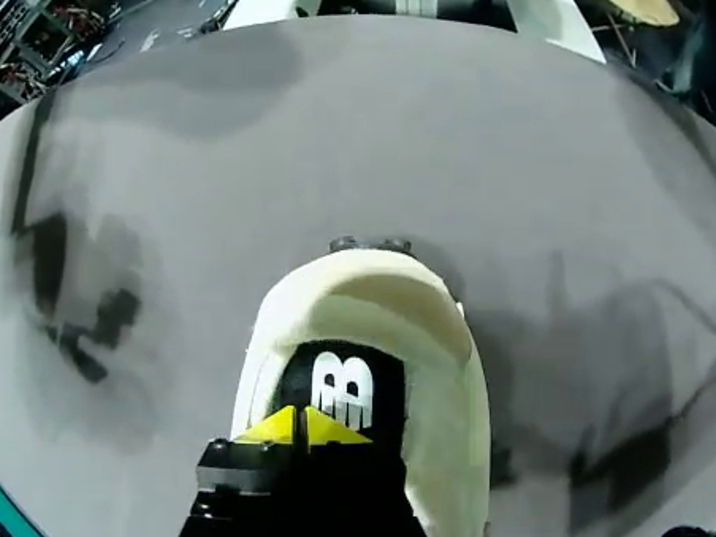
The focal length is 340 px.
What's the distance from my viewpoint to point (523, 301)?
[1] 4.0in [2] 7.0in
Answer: 2
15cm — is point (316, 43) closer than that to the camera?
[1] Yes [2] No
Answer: 2
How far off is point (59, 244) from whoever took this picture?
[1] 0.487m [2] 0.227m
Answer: 2
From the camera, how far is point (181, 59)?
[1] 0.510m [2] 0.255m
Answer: 2
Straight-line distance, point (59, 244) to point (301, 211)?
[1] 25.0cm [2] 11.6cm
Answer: 1
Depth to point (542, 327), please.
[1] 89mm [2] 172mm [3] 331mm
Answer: 2
